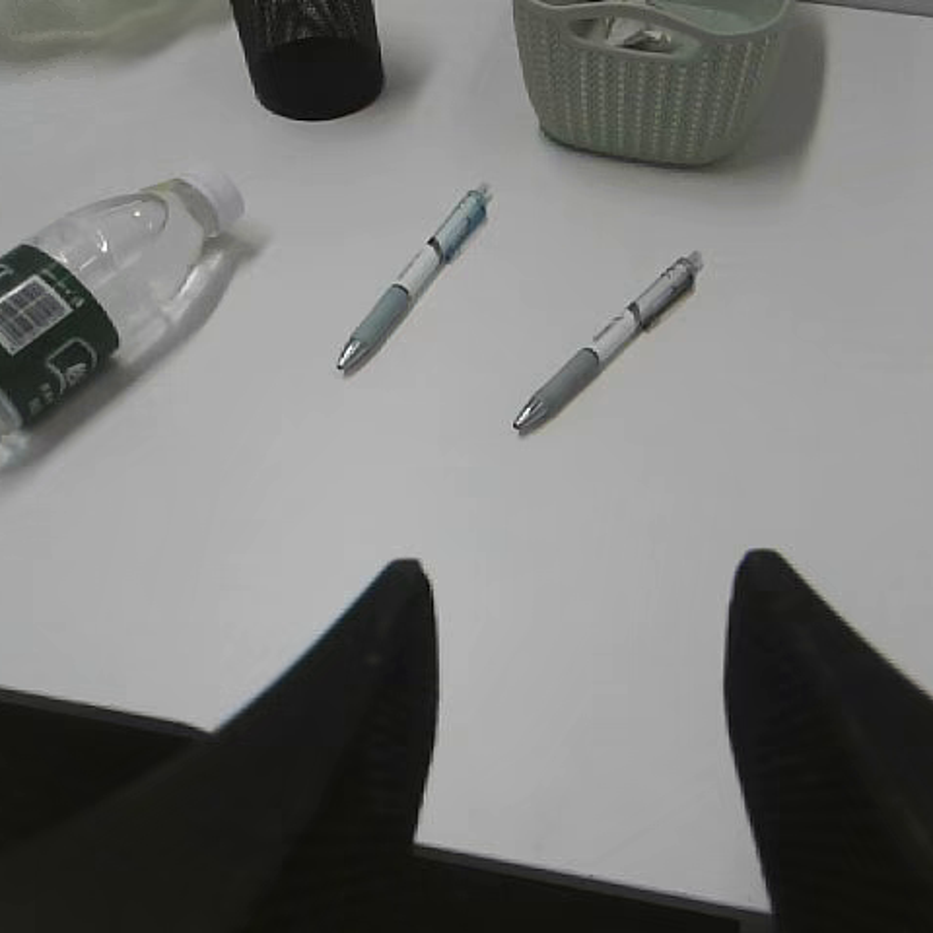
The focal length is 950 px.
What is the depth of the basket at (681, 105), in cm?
51.6
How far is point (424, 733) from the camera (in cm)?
11.1
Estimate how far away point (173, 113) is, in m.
0.564
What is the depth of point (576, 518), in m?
0.402
